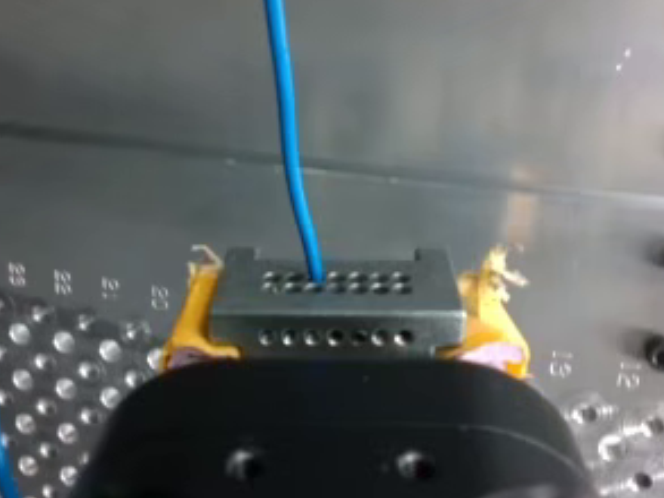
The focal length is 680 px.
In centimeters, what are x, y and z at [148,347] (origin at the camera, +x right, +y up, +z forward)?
(-6.9, -3.7, 25.6)

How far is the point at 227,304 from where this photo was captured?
119 mm

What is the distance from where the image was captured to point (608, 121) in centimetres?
19.5

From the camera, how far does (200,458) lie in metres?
0.074

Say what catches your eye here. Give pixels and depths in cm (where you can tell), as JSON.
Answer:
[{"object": "thin blue cable", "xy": [293, 141]}, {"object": "flat grey rectangular connector", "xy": [332, 286], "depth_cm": 12.3}]

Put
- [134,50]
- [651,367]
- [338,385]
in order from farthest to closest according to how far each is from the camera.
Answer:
1. [134,50]
2. [651,367]
3. [338,385]

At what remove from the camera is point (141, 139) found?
23.8 cm

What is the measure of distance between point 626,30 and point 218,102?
126 millimetres

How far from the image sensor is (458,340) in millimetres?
115

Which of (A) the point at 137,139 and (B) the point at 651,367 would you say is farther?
(A) the point at 137,139

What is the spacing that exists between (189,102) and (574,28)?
12.3 centimetres

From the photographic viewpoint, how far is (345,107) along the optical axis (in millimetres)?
215

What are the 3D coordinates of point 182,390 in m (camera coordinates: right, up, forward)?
(-0.019, -0.018, 0.084)

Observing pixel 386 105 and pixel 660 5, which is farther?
pixel 386 105

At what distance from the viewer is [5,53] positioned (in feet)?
0.803

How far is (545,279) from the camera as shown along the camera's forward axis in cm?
21.0

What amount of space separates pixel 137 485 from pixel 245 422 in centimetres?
1.4
